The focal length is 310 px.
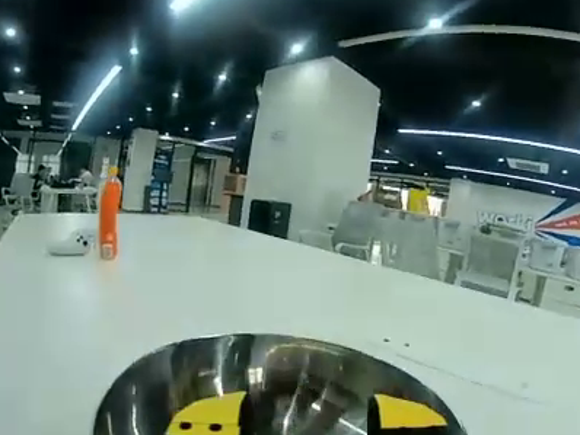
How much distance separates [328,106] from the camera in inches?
120.97

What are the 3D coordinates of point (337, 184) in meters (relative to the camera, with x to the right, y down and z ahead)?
(0.512, -0.370, 3.314)

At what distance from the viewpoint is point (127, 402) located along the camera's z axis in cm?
13.1

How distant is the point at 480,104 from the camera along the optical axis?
347.8 centimetres

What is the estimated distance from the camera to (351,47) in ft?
9.898

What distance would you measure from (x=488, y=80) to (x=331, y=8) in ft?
6.728

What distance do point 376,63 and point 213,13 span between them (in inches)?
76.74

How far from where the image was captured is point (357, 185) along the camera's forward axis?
358.6 centimetres

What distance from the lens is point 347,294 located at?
2.194 feet

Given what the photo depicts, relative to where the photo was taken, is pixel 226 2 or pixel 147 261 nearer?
pixel 147 261

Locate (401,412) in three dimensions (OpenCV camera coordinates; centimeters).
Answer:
(3.5, 6.2, 7.9)

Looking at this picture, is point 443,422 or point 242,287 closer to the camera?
point 443,422

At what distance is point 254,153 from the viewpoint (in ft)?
11.828

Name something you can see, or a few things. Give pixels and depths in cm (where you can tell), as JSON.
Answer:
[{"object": "orange bottle", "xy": [108, 220], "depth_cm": 66.4}, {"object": "bowl", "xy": [312, 373], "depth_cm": 19.9}, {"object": "table", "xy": [21, 336]}]

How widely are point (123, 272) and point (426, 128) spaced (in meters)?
5.276

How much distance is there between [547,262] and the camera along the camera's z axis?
5.223 feet

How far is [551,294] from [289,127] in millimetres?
2944

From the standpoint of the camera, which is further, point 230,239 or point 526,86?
point 526,86
